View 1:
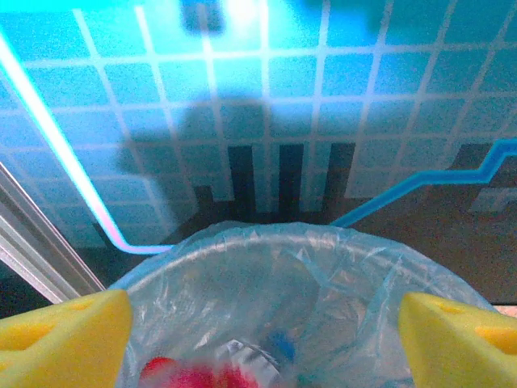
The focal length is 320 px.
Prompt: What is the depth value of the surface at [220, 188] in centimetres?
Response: 29.6 cm

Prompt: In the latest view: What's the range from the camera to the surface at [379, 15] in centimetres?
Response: 19.0 cm

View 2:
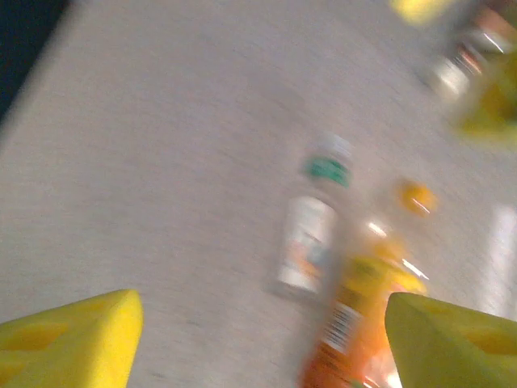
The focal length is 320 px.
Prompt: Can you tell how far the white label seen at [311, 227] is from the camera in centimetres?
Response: 27.4 cm

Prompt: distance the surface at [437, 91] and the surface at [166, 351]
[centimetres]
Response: 40.2 cm

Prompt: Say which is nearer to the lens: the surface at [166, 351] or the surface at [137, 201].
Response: the surface at [166, 351]

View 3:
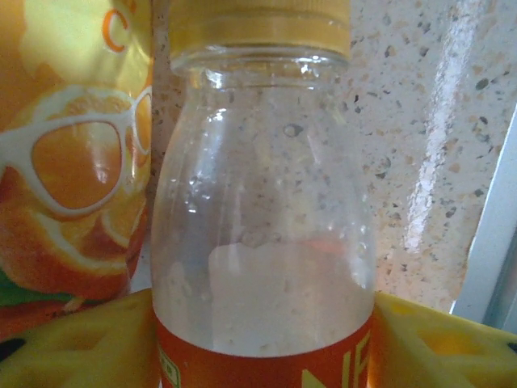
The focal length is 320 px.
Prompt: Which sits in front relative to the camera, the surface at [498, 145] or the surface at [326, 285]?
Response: the surface at [326, 285]

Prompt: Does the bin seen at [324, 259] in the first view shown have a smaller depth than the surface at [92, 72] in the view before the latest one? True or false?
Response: true

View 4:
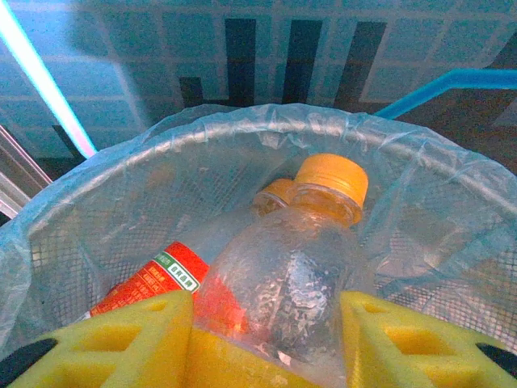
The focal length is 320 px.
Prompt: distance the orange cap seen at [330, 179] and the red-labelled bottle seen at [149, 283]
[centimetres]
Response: 8.6 cm

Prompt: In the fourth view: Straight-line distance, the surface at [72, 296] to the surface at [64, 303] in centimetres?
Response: 0.5 cm

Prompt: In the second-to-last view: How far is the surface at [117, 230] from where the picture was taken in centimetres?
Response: 7.6 cm

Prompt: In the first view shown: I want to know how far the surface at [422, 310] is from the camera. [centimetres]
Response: 8.0 cm

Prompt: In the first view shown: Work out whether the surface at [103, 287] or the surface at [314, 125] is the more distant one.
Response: the surface at [103, 287]

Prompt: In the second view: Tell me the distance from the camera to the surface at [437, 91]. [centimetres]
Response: 33.7 cm

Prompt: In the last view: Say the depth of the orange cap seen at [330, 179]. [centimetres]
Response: 12.8 cm

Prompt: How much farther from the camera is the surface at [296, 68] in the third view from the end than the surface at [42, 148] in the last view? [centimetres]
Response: 10.0 cm

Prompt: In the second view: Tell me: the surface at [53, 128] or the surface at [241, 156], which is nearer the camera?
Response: the surface at [241, 156]

